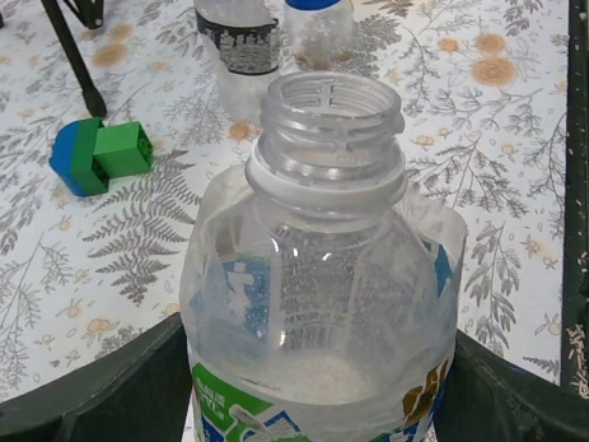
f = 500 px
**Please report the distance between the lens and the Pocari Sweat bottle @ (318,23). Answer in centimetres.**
I'd estimate 44.7 centimetres.

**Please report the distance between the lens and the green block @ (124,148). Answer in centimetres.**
I'd estimate 42.1 centimetres.

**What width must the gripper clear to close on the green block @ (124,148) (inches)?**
It's about 2.0 inches across.

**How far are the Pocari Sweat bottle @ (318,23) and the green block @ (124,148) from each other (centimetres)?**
I'd say 20.5 centimetres.

